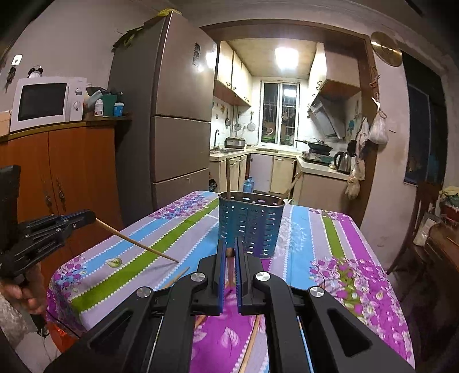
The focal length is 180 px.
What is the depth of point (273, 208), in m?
0.363
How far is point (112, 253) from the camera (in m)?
0.365
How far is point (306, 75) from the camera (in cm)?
241.9
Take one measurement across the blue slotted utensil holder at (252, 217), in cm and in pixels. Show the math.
Real span: about 14.3 cm
Edge pixels: (219, 217), (278, 229)
Span in the image = sqrt((278 - 219)^2 + (229 - 217)^2) = 60 px
